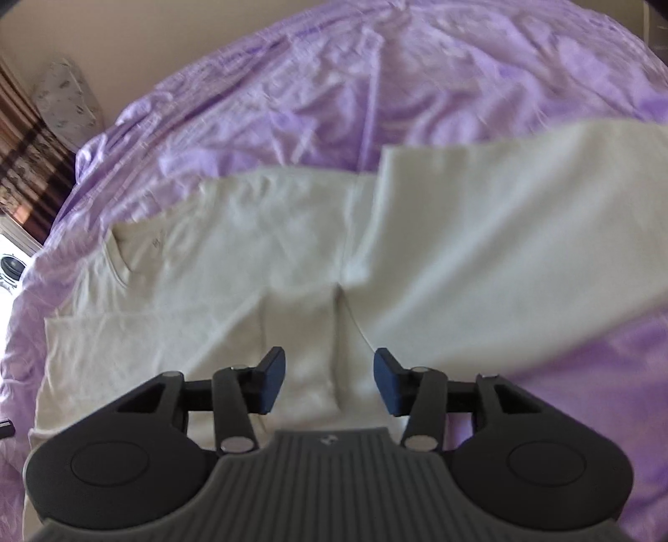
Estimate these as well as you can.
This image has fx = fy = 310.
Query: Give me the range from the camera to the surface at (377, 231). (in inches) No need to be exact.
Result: 8 in
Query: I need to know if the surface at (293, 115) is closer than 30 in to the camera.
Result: yes
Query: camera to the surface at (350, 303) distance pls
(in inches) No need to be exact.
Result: 8 in
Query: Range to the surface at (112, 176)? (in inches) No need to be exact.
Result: 18 in
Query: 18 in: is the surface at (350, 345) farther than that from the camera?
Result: no
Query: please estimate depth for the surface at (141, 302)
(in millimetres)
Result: 297 mm
